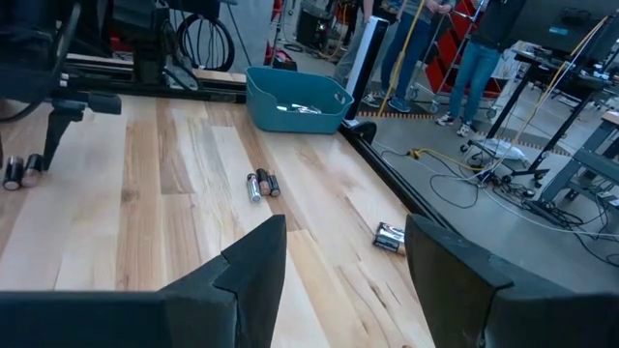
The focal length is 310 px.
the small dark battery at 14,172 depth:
0.34 m
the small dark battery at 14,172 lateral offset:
left 0.34 m
